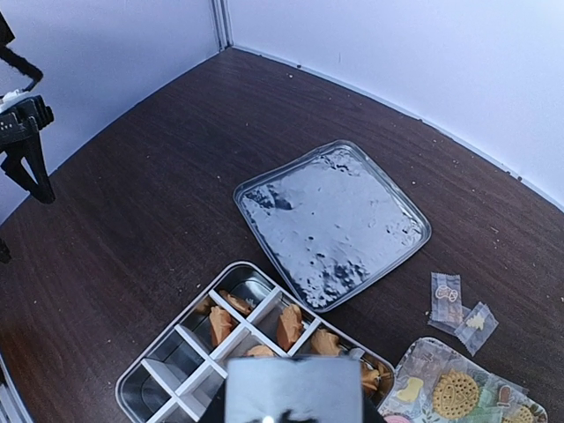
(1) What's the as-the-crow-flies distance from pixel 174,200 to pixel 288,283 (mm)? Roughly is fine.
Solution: 188
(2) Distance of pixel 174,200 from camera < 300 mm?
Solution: No
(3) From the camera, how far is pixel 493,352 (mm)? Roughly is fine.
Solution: 252
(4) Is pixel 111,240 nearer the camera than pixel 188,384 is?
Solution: No
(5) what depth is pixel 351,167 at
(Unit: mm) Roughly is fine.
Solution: 396
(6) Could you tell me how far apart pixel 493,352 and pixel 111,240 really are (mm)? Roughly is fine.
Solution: 484
